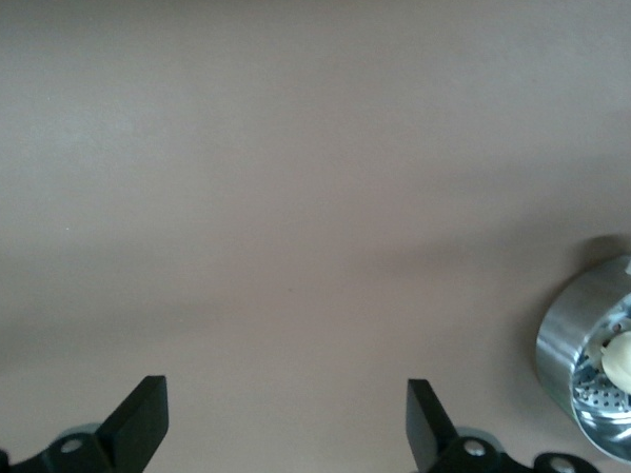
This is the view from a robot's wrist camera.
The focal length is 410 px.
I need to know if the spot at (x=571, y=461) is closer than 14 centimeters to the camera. yes
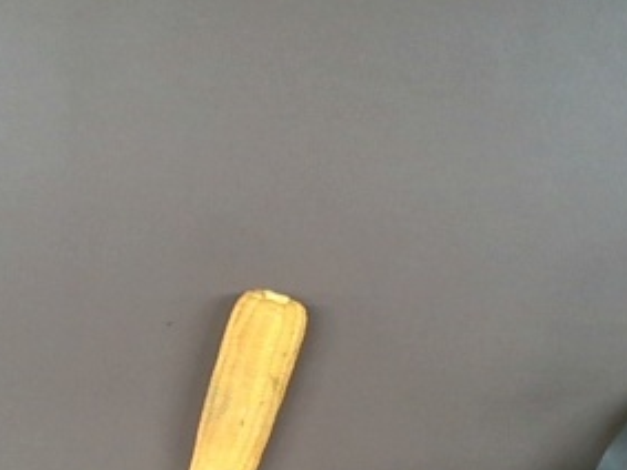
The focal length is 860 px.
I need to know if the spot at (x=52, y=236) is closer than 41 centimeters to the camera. no
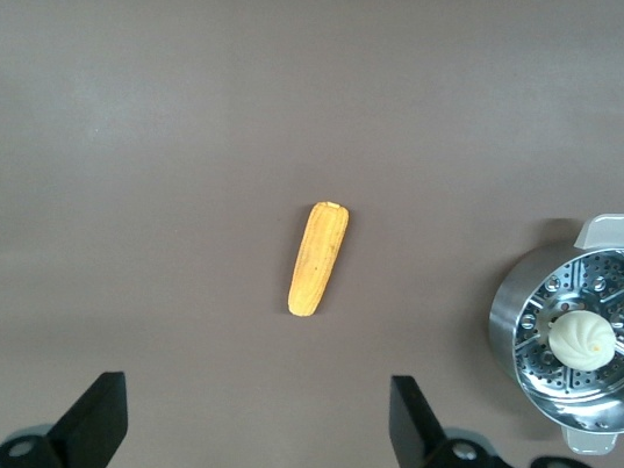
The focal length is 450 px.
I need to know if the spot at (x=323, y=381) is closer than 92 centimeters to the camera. yes
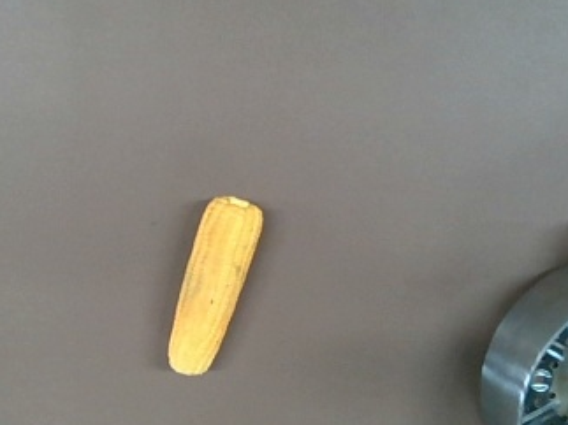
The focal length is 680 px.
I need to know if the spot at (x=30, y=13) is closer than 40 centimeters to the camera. no
